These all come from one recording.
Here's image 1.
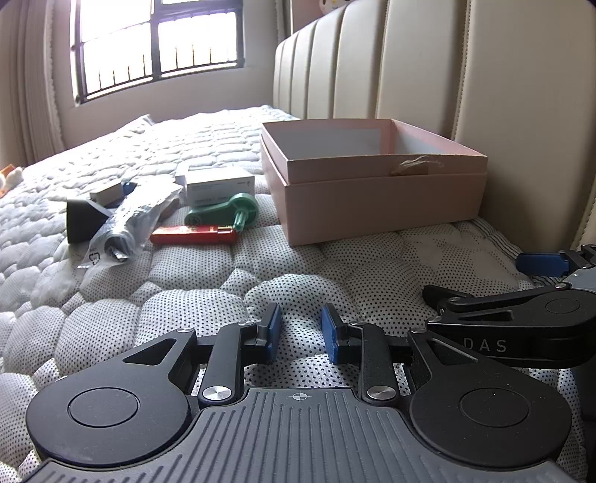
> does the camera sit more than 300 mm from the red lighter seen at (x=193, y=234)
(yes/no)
no
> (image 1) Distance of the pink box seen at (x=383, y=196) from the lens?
About 210 mm from the camera.
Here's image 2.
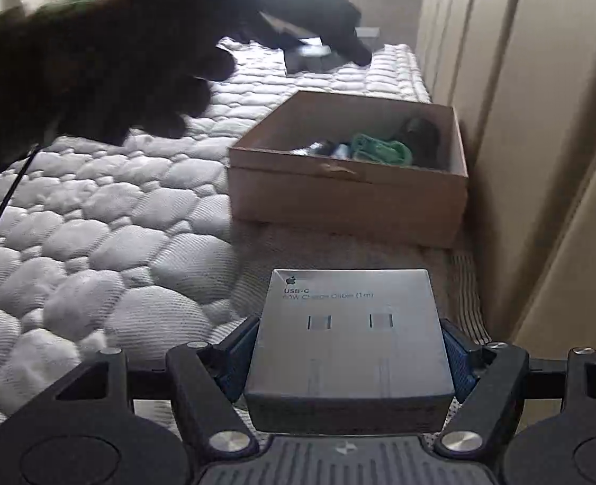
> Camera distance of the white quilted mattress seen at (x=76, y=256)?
That's 310 mm.
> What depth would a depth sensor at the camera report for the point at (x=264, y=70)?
I'd say 866 mm.
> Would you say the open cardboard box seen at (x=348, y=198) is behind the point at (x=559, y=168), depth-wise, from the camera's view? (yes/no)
yes
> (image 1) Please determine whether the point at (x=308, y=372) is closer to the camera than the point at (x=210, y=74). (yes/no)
yes
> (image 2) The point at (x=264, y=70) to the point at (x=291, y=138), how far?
Looks like 486 mm.
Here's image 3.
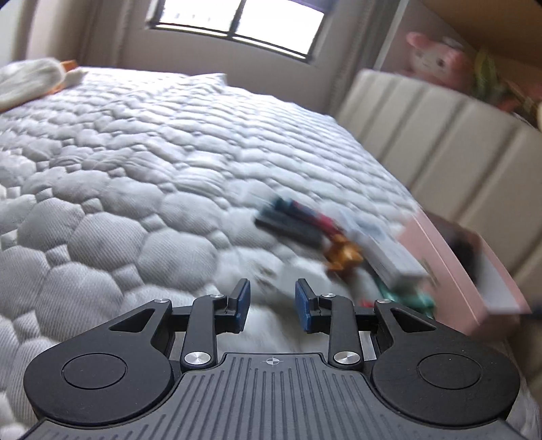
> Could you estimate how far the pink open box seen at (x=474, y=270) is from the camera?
Depth: 315 mm.
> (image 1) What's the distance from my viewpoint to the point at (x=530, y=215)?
It's 191 mm away.
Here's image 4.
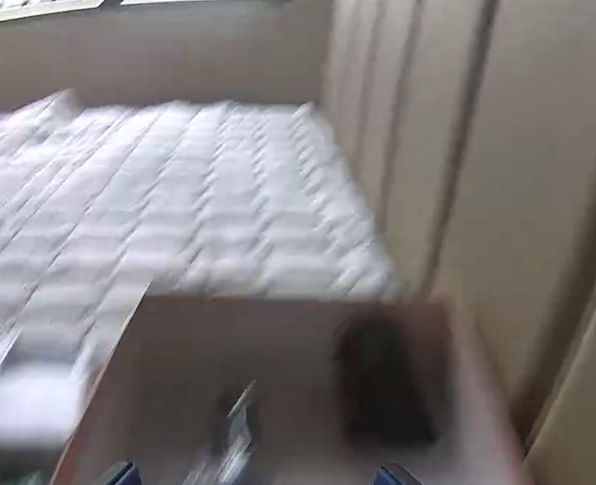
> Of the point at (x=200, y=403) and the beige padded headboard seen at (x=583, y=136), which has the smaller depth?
Going with the beige padded headboard seen at (x=583, y=136).
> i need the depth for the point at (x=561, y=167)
Somewhere near 238 mm.
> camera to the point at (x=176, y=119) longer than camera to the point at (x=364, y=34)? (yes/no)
yes
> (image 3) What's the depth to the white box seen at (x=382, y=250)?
Close to 267 mm.
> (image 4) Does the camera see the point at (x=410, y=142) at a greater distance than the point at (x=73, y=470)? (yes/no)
yes
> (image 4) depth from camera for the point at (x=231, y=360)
That's 357 mm.
